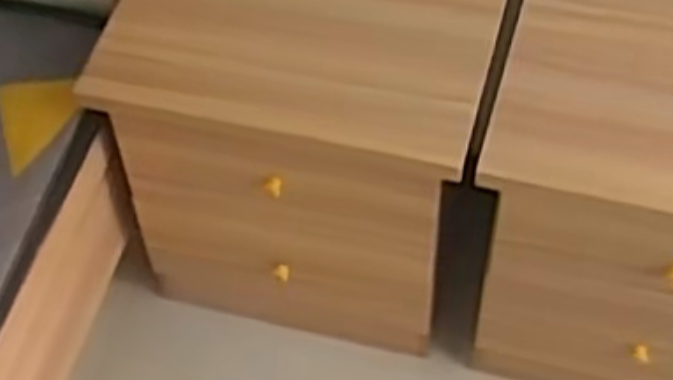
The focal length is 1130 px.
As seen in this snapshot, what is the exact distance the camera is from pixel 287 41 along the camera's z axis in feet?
4.77

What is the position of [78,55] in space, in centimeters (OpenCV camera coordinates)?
(-32.3, -16.8, 139.9)

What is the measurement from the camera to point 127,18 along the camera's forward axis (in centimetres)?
139.3

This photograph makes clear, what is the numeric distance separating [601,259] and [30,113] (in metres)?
0.72

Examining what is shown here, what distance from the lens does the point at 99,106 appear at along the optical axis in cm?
135.5

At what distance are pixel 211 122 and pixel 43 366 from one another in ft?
1.24

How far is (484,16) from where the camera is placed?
59.43 inches

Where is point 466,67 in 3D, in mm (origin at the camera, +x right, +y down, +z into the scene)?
(164, -155, 1446)

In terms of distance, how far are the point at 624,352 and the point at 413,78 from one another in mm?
451

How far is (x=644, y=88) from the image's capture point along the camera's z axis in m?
1.36

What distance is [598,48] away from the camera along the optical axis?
1.37 m

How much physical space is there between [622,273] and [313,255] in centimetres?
39.1

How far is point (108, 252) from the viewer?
1.53 metres

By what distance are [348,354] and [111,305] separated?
364 millimetres

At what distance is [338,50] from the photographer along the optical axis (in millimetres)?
1457

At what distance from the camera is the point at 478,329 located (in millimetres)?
1535

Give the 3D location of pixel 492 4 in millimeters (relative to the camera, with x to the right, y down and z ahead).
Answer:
(208, -247, 1525)
